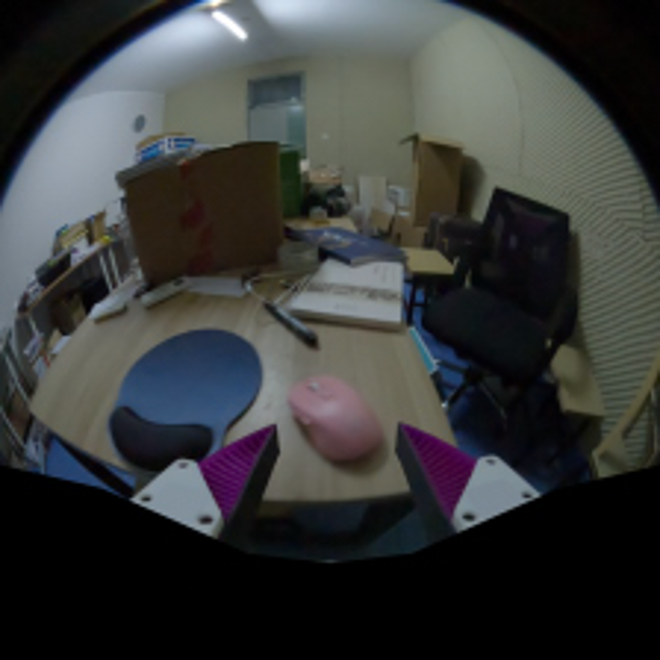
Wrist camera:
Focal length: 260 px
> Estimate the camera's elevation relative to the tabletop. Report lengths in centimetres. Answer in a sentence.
The camera is at 23.1 centimeters.
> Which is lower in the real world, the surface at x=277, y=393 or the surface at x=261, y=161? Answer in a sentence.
It's the surface at x=277, y=393.
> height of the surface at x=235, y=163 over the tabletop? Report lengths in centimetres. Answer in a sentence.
It's 26.0 centimeters up.
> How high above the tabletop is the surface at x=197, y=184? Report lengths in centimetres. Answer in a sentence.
It's 23.2 centimeters up.
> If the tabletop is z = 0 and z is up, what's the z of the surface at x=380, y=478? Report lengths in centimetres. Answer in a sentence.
It's 0.0 centimeters up.
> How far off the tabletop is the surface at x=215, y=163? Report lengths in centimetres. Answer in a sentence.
Its height is 27.2 centimeters.
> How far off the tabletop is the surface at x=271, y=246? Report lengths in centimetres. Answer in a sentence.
Its height is 4.1 centimeters.
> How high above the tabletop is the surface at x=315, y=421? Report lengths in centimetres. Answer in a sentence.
It's 3.1 centimeters up.
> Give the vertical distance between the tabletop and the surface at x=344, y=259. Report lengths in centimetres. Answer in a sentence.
It's 2.0 centimeters up.
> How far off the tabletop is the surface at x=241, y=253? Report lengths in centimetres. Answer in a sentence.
Its height is 3.4 centimeters.
